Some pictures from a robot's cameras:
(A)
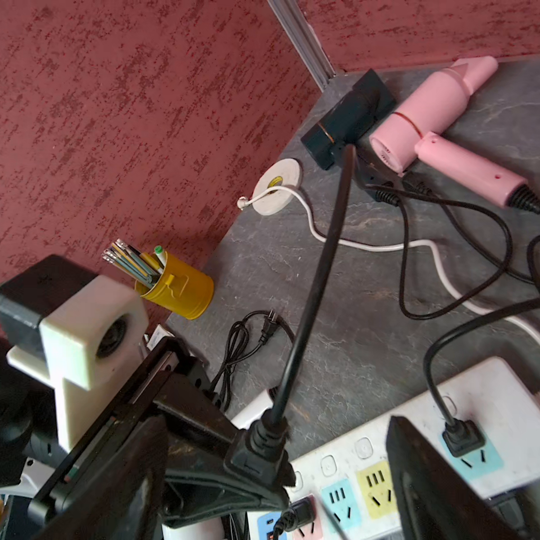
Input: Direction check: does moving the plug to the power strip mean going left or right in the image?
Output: Left
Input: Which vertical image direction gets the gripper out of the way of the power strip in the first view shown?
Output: Up
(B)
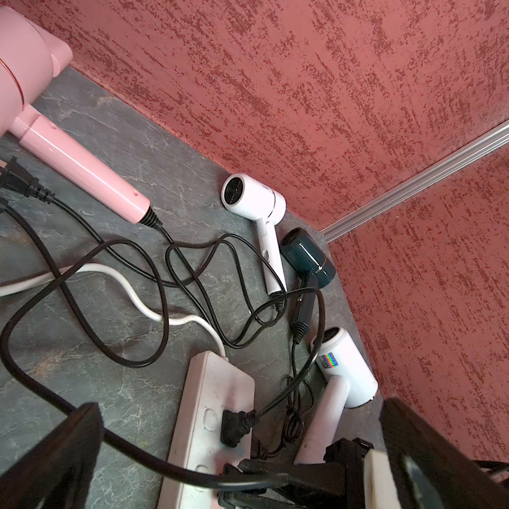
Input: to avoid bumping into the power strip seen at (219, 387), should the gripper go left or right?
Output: Right
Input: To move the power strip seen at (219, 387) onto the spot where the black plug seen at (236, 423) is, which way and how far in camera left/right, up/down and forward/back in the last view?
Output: Right: 1.8 centimetres, down: 2.0 centimetres, back: 2.4 centimetres
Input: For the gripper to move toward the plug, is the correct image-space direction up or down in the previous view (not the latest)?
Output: Down
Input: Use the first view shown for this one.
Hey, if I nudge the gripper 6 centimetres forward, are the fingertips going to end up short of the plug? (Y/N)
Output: Y
